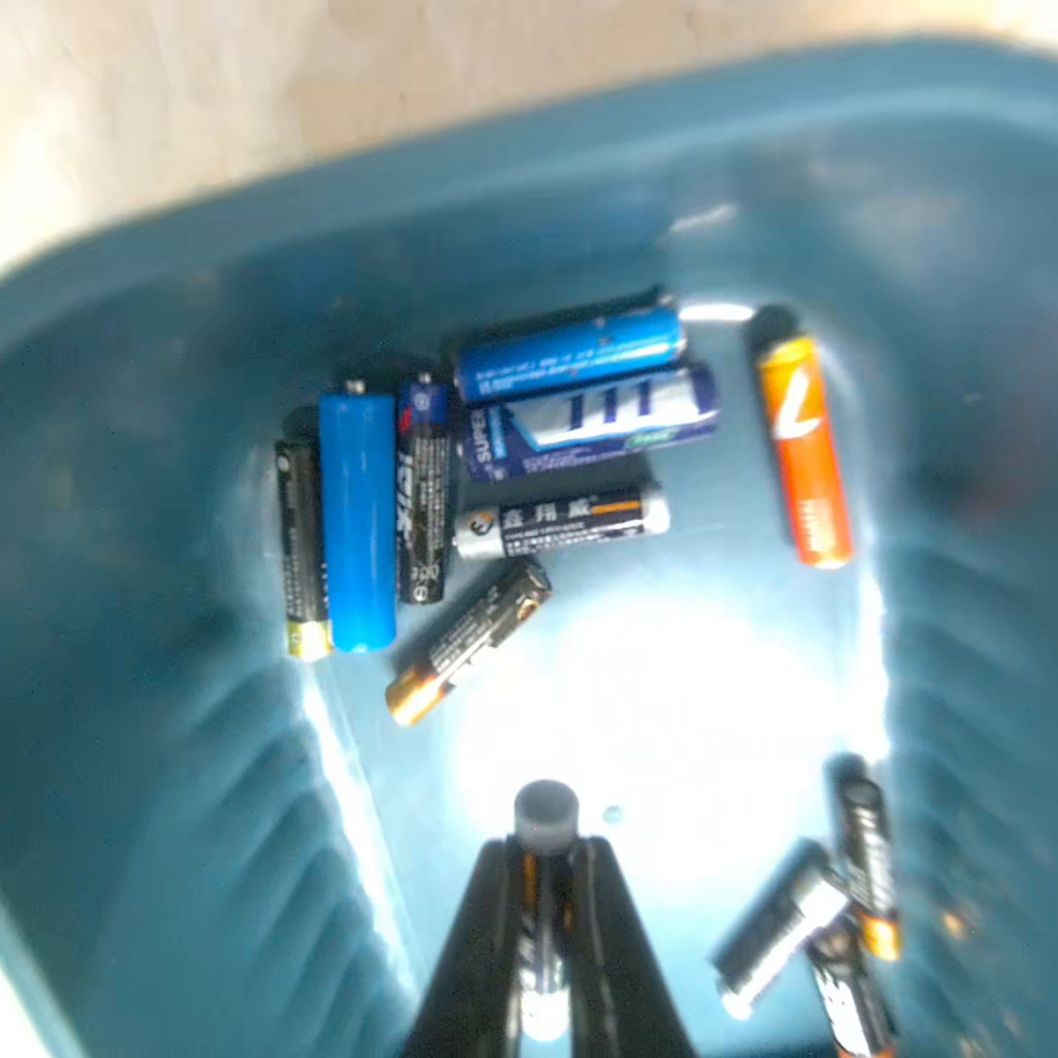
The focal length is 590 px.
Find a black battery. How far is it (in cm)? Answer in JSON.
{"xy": [473, 639], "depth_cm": 12.7}
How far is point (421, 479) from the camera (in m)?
0.115
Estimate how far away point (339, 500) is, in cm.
11.2
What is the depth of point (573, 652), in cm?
13.5
